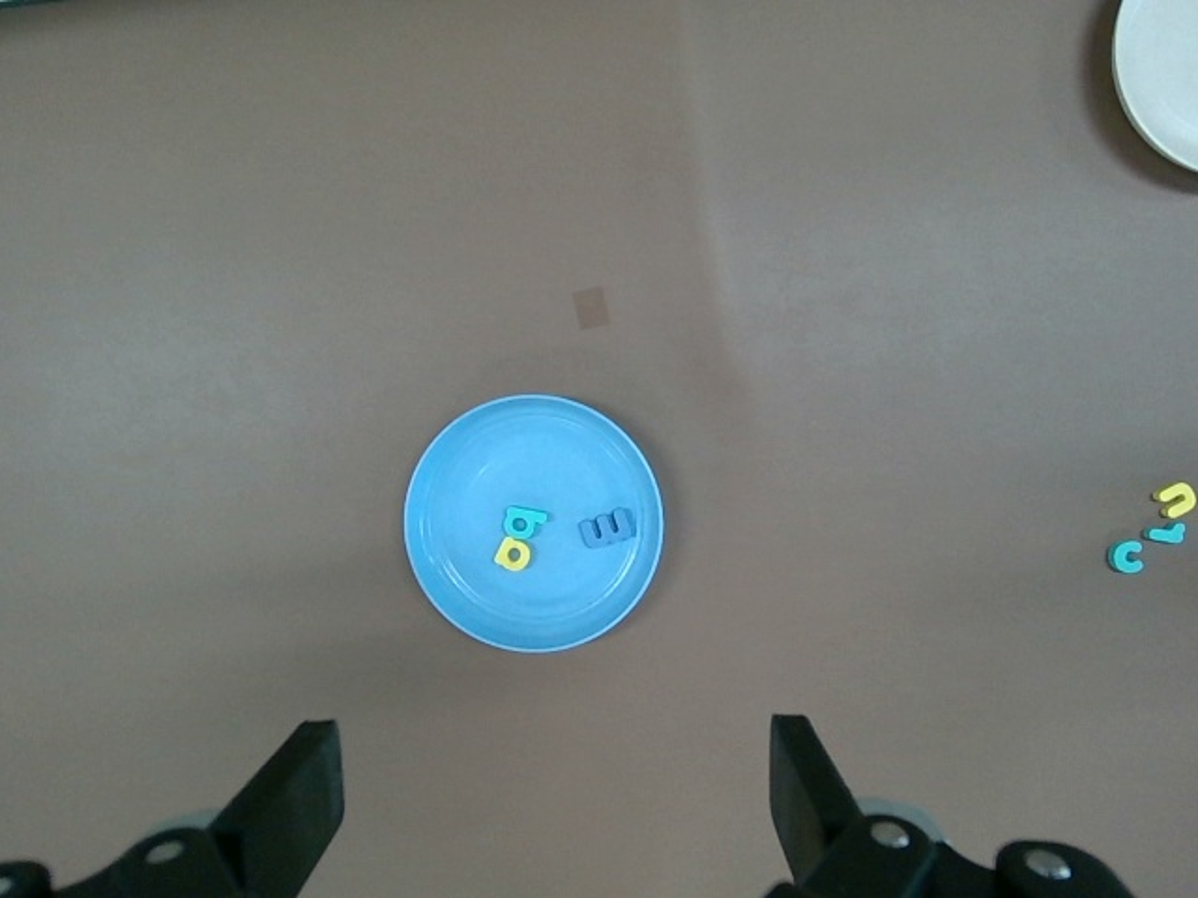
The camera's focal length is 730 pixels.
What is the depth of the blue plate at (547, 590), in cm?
55.7
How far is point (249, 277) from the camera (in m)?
0.57
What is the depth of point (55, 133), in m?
0.57
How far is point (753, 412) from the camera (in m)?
0.56
